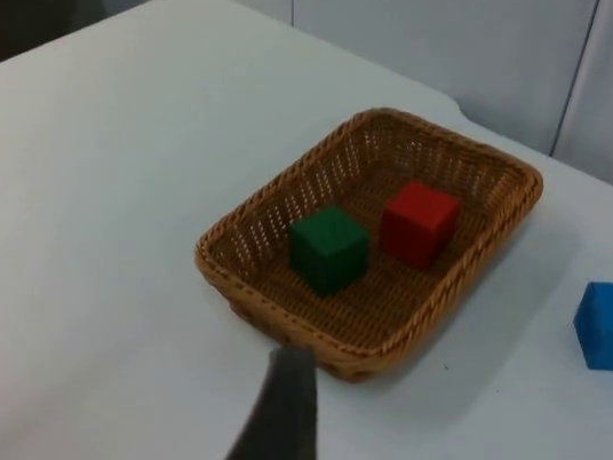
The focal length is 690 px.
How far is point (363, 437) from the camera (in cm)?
51.1
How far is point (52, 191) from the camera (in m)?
0.727
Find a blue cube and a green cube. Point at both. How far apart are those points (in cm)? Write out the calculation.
Blue cube: pixel (603, 314), depth ≈ 53.1 cm
Green cube: pixel (328, 245), depth ≈ 57.2 cm
Offset across the image ≈ 20.8 cm
Depth offset = 57.2 - 53.1 = 4.1 cm
Total distance = sqrt(offset across the image^2 + depth offset^2) = sqrt(20.8^2 + 4.1^2) = 21.2 cm
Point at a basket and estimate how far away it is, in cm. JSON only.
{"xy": [361, 328], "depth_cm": 57.1}
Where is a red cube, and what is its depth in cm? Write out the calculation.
Location: (420, 216)
Opposite edges: (399, 259), (434, 190)
Span in pixels = sqrt((434 - 399)^2 + (259 - 190)^2) = 77 px
Physical span ≈ 6.9 cm
Depth = focal length * physical span / span in pixels = 690 * 6.9 / 77 = 61.8 cm
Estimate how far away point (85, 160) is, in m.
0.765
